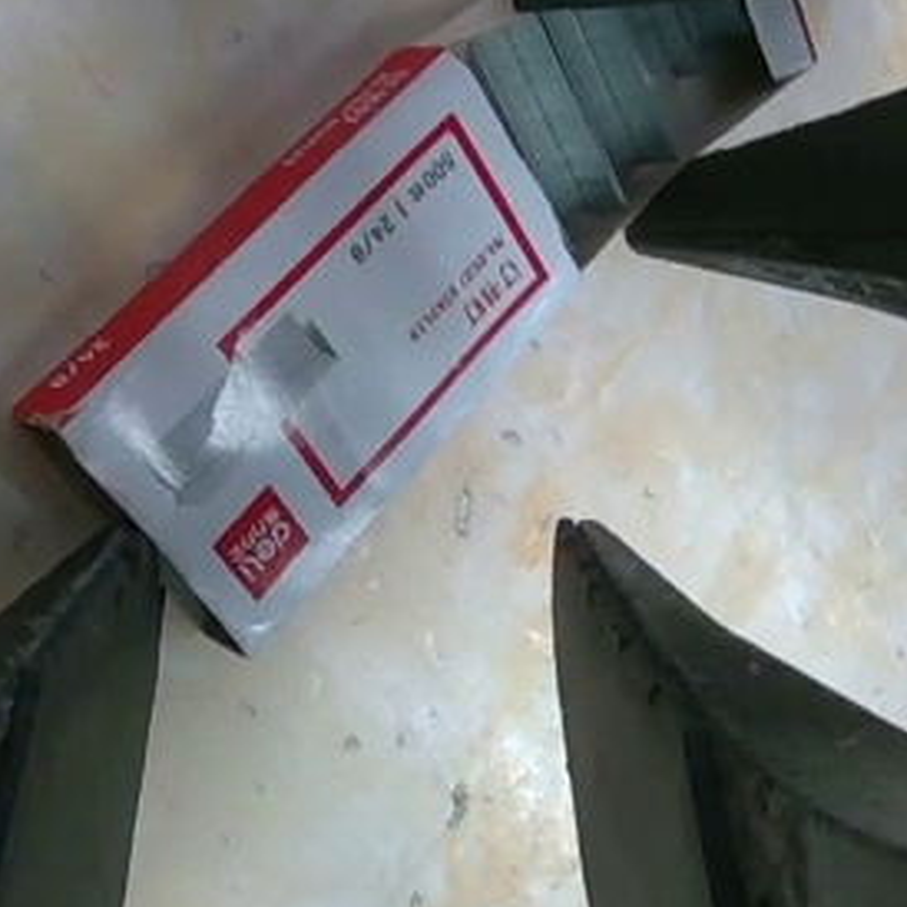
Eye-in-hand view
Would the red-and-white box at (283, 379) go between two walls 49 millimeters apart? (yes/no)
Yes
